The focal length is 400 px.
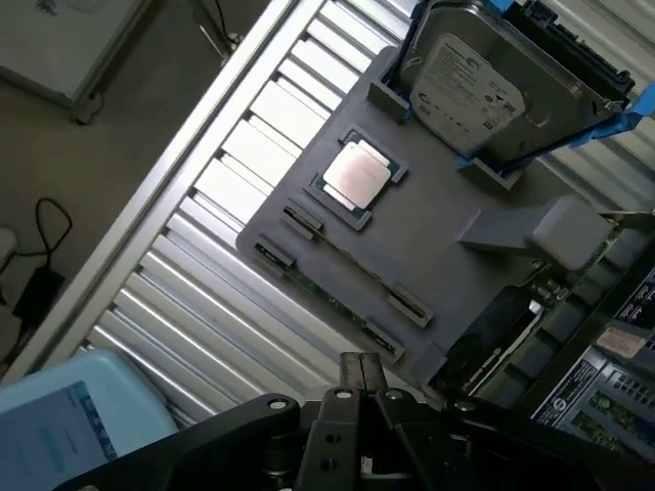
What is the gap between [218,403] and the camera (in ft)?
1.135

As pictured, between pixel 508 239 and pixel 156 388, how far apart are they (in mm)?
292

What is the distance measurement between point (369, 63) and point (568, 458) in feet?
1.041

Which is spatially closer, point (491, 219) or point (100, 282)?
point (491, 219)

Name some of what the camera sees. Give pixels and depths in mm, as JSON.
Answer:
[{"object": "ram", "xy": [329, 297], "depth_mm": 328}, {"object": "hard drive", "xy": [480, 81], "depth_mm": 218}, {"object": "slatted table", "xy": [225, 297], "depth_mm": 343}, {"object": "grey holder", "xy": [439, 247], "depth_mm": 327}, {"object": "silver processor", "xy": [356, 175], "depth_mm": 312}]

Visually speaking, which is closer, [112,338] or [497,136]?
[497,136]

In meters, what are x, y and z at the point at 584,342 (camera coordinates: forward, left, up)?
(0.317, -0.205, -0.073)

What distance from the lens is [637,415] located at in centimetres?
26.5

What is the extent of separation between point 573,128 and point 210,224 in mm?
265

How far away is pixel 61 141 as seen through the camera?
120.8 cm

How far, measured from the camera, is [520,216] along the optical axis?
9.24 inches

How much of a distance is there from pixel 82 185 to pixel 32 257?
275 mm

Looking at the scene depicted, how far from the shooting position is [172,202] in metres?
0.340

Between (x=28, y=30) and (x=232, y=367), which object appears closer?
(x=232, y=367)

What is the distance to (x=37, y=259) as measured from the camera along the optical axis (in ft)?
4.035

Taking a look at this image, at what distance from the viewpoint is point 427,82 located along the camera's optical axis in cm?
25.7

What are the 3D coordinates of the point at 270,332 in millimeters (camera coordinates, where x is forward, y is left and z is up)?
(343, 48, -70)

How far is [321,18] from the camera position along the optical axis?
0.331 metres
